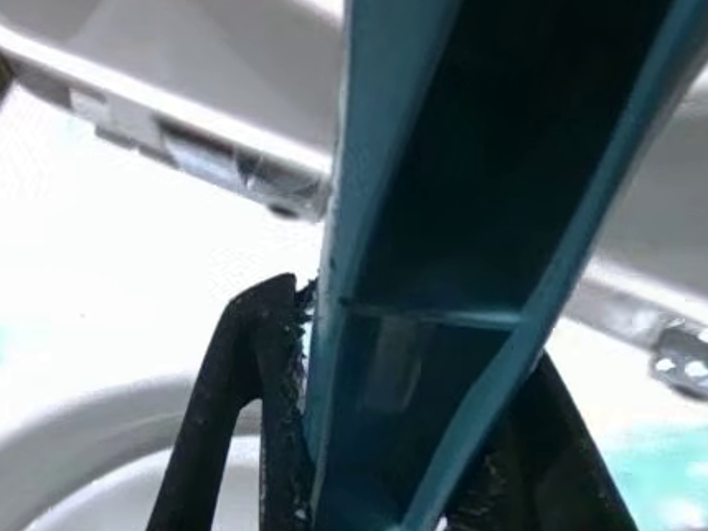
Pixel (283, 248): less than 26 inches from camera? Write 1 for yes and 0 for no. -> 1
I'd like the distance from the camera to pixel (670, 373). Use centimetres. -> roughly 31.1 centimetres
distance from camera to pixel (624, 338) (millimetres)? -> roughly 320 millimetres
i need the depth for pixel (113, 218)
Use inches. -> roughly 14.8 inches
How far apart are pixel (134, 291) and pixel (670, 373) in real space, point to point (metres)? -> roughly 0.175 metres
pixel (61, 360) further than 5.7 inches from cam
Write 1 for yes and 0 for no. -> 1
